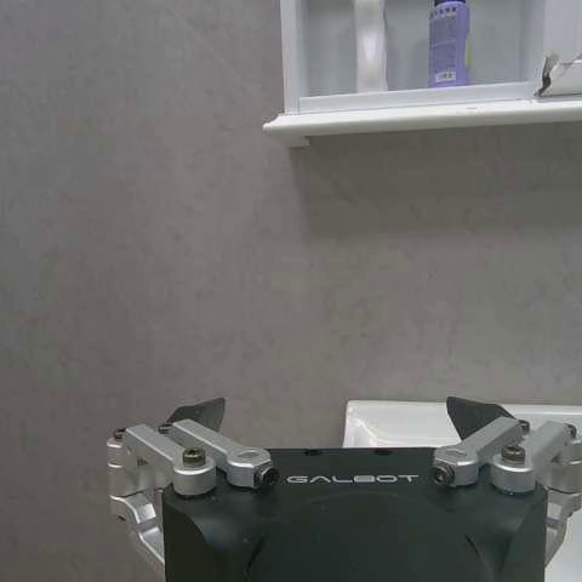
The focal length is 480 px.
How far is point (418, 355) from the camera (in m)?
0.674
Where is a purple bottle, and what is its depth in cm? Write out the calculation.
Location: (449, 21)
Opposite edges: (429, 43), (467, 43)
Span in pixels = 467 - 429 = 38 px
True span ≈ 4.1 cm
Depth = focal length * true span / span in pixels = 480 * 4.1 / 38 = 51.8 cm
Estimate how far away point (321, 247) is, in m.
0.667
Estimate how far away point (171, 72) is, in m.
0.656
